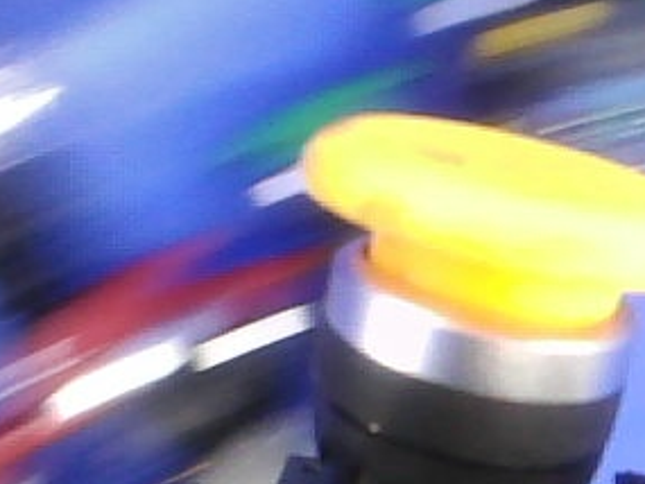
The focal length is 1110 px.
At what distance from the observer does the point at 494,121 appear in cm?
23.7

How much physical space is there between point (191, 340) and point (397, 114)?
0.07 meters

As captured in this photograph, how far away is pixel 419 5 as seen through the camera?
24.6cm

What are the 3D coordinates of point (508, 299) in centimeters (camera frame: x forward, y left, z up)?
(9.7, -1.6, -0.5)

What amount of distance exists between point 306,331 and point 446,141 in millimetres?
131

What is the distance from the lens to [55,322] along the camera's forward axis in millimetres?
239

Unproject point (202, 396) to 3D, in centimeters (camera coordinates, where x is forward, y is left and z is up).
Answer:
(23.6, 2.5, -3.3)

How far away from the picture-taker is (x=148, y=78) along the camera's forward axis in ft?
0.82

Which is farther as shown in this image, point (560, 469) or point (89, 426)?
point (89, 426)

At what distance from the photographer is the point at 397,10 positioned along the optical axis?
0.25m

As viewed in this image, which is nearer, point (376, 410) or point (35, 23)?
point (376, 410)

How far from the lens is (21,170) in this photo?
0.24 m

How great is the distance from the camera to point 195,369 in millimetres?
236

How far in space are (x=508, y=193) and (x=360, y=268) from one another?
17mm

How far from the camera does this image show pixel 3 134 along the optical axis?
9.67 inches

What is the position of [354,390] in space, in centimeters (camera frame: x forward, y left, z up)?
(10.2, -0.3, -1.4)

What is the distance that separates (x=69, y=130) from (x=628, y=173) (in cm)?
16.1

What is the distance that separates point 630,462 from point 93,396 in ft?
0.40

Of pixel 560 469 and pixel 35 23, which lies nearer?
pixel 560 469

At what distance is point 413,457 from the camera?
0.325ft

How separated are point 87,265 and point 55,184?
1.9 cm
